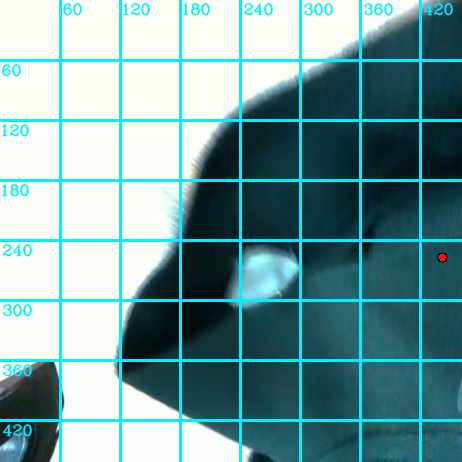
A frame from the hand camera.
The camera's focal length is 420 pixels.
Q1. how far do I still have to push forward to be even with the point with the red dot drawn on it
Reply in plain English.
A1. For the fingertips to be even with the point with the red dot drawn on it, the arm must advance 0.076 m.

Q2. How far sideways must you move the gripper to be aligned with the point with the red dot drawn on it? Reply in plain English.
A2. Measured sideways from the fingers, the position of the point with the red dot drawn on it is 0.069 m to the right.

